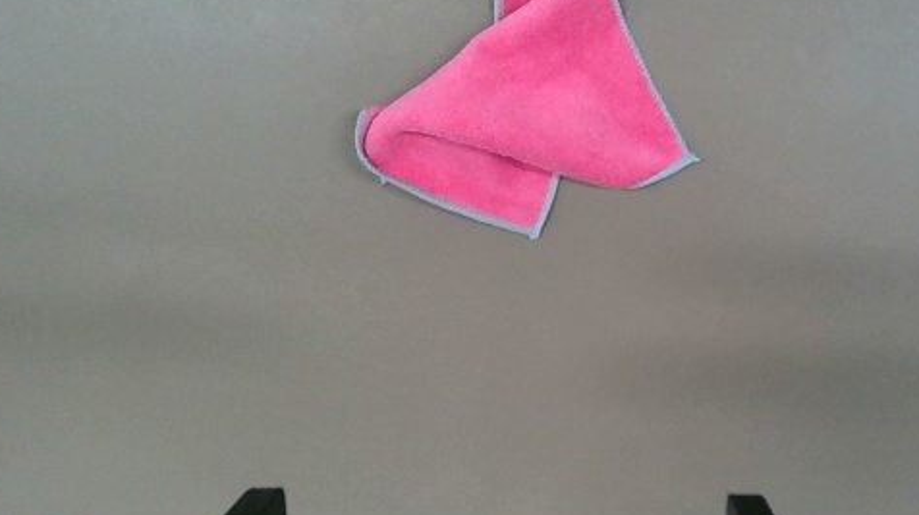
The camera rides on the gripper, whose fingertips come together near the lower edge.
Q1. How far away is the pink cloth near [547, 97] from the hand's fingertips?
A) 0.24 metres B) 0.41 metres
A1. B

